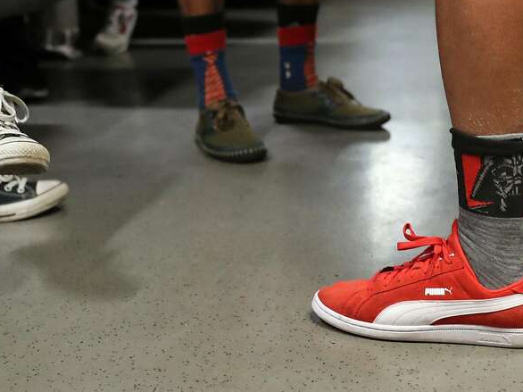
range the gray sock at pixel [494, 204] to the red puma sneaker at pixel [441, 300]: 0.14m
depth of the gray sock at pixel [494, 204]: 1.85m
sensor-to-red puma sneaker at pixel [441, 300] distance: 1.87m
